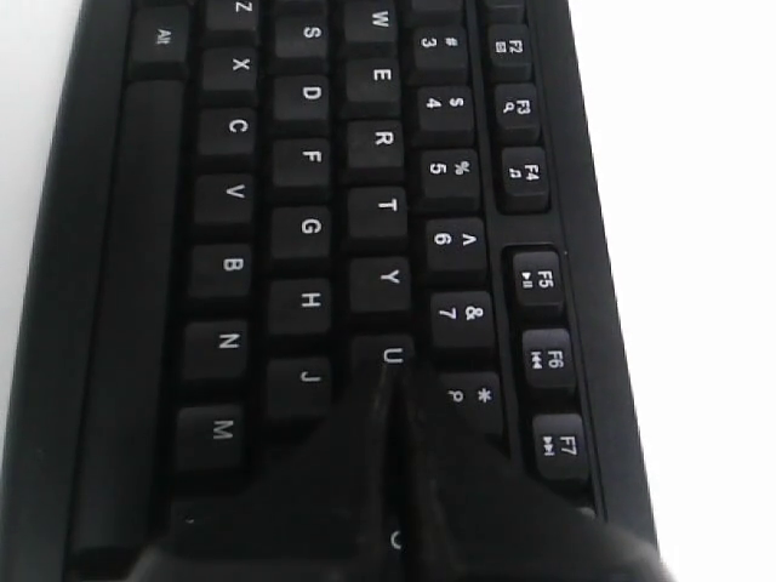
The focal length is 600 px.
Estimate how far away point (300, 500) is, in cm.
6.6
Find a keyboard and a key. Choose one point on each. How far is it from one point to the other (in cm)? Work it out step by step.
Keyboard: pixel (300, 190), depth ≈ 15.1 cm
Key: pixel (160, 29), depth ≈ 16.6 cm
Difference in the image plane ≈ 6.1 cm
Depth difference = 16.6 - 15.1 = 1.5 cm
Distance = √(difference in the image plane² + depth difference²) = √(6.1² + 1.5²) = 6.3 cm
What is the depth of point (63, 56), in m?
0.18
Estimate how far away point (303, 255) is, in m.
0.14
